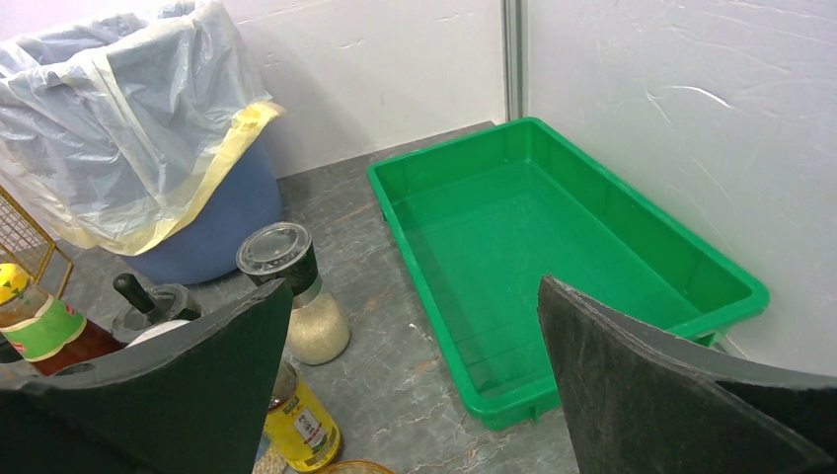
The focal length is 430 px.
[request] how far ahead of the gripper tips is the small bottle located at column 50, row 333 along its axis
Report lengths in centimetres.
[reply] 5.6cm.
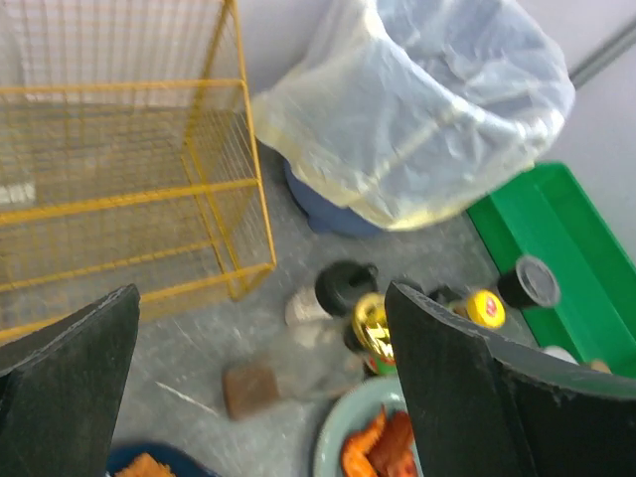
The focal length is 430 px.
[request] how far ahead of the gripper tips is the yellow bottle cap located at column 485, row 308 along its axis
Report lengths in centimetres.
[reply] 11.1cm.
